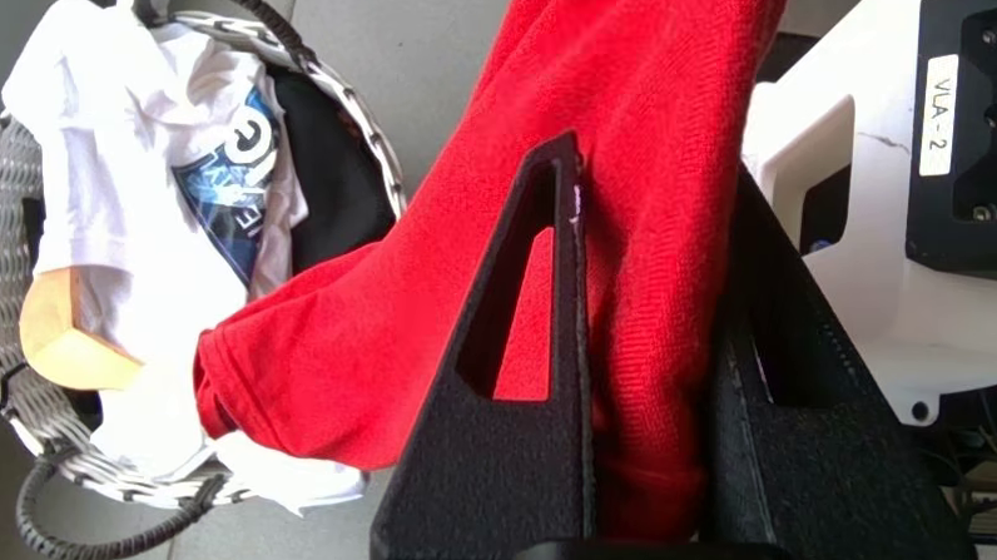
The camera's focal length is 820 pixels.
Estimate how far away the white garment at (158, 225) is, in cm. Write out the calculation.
True size ≈ 20.2 cm
Endpoints: (38, 261), (297, 185)
Apparent size = √((297 - 38)² + (261 - 185)²) = 270 px
Distance = focal length × true size / apparent size = 820 × 20.2 / 270 = 61.3 cm
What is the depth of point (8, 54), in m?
0.871
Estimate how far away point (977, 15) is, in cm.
26.2
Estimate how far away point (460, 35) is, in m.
1.024
